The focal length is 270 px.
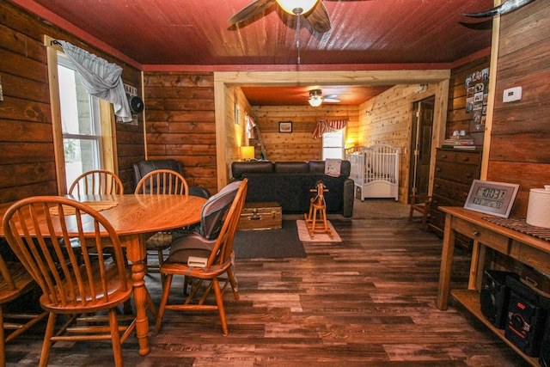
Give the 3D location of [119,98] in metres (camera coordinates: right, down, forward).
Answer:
(-1.82, -0.99, 3.21)

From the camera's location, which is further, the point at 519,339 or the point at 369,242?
the point at 369,242

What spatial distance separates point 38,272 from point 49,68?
202 cm

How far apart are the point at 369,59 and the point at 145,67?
3237 mm

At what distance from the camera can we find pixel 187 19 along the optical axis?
8.52ft

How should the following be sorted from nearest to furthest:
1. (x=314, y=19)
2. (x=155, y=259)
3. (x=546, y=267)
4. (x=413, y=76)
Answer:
(x=546, y=267) → (x=314, y=19) → (x=155, y=259) → (x=413, y=76)

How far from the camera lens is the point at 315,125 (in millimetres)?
8922

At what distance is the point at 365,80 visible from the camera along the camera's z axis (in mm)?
4113

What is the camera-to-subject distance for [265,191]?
4.20m

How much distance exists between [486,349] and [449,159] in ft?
6.91

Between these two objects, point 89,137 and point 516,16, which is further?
point 89,137

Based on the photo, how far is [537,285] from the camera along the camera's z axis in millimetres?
1347

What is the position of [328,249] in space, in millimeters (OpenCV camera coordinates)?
(591, 729, 3023)

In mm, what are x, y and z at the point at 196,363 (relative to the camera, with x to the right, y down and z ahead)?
(-417, 957, 1456)

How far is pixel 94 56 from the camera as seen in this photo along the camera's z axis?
2850 mm

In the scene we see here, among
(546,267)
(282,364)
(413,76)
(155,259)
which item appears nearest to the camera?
(546,267)

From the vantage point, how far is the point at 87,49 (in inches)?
115

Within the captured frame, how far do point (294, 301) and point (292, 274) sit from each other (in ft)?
1.37

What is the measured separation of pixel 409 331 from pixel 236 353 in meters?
1.06

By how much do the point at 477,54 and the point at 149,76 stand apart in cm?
445

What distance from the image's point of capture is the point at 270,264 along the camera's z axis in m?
2.66

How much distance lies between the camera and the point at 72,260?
46.8 inches

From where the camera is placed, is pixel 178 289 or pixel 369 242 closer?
pixel 178 289
